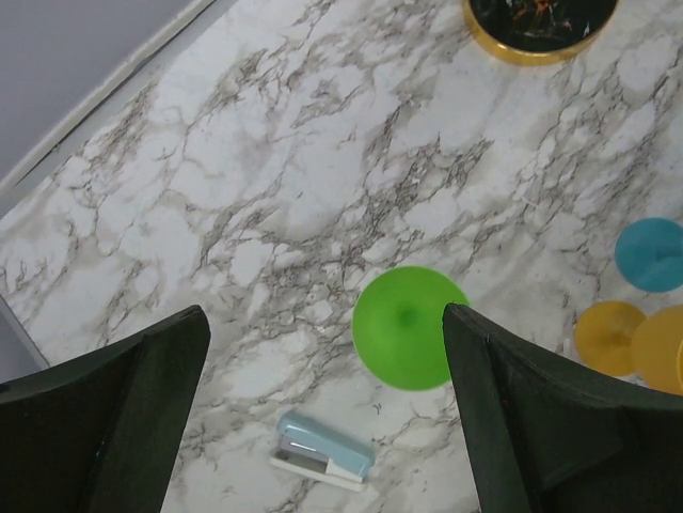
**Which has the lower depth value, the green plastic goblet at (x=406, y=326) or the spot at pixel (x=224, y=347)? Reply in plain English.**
The green plastic goblet at (x=406, y=326) is closer.

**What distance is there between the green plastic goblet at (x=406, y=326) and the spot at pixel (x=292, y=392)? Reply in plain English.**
It comes to 227 mm.

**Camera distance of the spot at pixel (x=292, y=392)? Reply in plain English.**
452 mm, roughly.

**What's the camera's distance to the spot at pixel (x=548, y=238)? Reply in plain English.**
Maybe 430 mm.

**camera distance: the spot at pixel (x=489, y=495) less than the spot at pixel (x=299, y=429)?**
yes

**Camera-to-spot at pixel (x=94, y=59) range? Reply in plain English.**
It's roughly 479 mm from the lens.

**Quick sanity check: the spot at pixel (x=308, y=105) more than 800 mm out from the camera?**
no

